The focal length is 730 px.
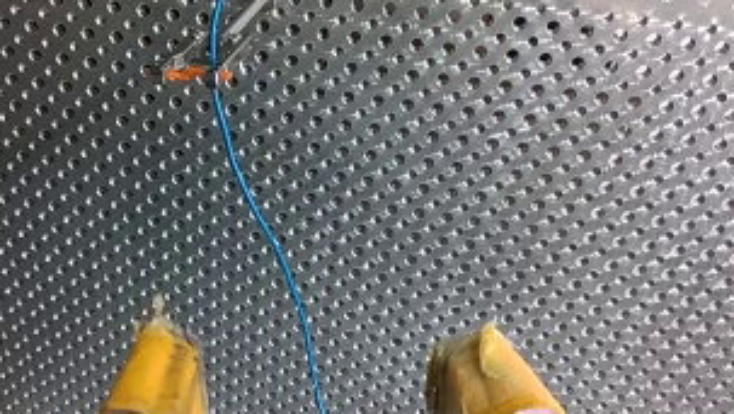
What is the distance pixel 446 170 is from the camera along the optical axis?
20.26 inches

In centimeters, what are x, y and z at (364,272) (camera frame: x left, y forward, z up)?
(0.2, 56.0, -5.0)

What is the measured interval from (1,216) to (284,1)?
29.3 centimetres

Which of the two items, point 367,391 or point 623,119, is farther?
point 367,391

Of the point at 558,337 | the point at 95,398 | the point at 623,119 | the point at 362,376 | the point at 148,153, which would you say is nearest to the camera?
the point at 623,119

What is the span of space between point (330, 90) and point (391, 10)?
0.213 ft

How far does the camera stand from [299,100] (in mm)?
499

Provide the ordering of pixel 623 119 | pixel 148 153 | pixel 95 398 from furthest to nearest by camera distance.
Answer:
pixel 95 398 → pixel 148 153 → pixel 623 119

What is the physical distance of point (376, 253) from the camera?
1.809 ft

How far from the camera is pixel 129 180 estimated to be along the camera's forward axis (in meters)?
0.54

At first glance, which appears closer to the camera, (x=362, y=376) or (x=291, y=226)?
(x=291, y=226)

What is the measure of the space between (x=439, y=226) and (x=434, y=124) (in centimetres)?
7.9

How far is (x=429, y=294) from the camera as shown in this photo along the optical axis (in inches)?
22.21

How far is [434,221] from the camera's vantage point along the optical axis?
533 millimetres

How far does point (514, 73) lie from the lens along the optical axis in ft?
1.57

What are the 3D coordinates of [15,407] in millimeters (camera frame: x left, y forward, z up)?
(336, 670, -192)

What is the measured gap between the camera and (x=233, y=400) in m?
0.64

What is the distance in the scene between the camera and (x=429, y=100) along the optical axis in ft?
1.61

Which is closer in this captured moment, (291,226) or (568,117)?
(568,117)

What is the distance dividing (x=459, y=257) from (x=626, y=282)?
12.0 centimetres

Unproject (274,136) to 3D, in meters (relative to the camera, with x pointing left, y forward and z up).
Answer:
(0.065, 0.513, 0.049)

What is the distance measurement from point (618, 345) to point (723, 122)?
184 mm

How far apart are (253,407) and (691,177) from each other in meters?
0.40
